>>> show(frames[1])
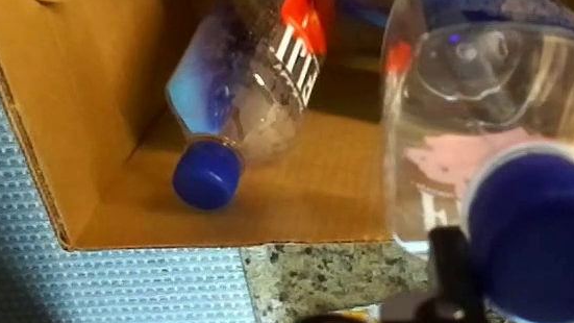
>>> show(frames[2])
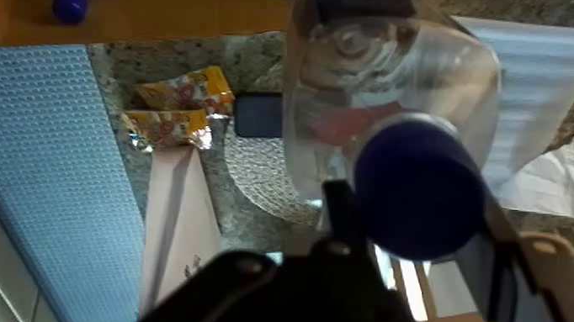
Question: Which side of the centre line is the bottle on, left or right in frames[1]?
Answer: right

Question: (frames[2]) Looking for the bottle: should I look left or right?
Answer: right

